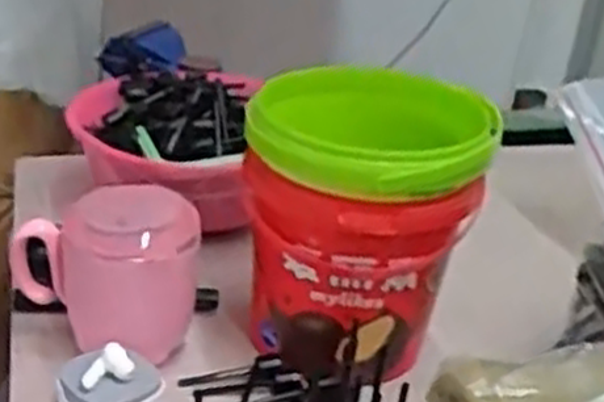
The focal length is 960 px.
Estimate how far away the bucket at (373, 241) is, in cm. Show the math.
Edge pixels: (367, 66), (367, 375)
True size ~ 18.1 cm
Size in the image = 375 - 66 = 309 px
Distance = focal length * true size / size in the image = 960 * 18.1 / 309 = 56.2 cm
